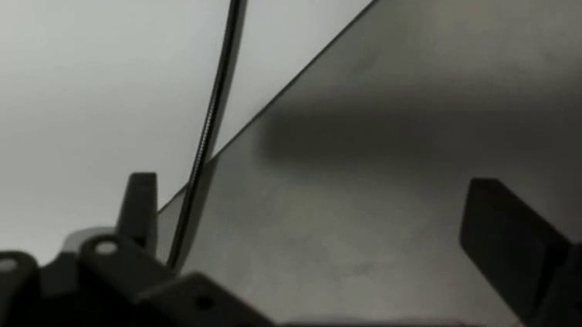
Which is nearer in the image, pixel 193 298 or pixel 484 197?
pixel 193 298

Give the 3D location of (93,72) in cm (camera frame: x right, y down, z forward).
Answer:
(-7.3, -3.3, 20.0)

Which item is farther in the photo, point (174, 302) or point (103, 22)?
point (103, 22)

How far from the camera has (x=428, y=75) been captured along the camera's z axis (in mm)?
229

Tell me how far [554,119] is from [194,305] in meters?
0.201

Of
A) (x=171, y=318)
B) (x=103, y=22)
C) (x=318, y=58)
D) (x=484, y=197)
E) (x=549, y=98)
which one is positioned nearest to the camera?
(x=171, y=318)

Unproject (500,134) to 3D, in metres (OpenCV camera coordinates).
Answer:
(0.083, -0.012, 0.243)

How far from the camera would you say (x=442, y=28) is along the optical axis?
22.4 cm

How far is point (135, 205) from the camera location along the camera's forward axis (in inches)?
5.18

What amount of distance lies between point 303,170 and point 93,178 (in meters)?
0.084

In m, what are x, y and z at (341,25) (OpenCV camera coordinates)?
(0.018, -0.052, 0.214)

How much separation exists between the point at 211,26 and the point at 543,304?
0.144 metres

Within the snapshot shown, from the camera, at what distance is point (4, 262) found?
0.101m

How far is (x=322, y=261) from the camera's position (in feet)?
0.808

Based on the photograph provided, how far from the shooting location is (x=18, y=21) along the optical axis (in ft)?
0.618

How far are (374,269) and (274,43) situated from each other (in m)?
0.107

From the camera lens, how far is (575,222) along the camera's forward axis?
0.263 metres

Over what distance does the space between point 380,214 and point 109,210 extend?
0.111m

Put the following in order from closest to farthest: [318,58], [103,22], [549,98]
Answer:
[103,22] < [318,58] < [549,98]

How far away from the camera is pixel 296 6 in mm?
208

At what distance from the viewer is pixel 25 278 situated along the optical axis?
0.324 feet

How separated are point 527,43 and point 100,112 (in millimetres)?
167

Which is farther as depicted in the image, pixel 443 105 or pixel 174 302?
pixel 443 105
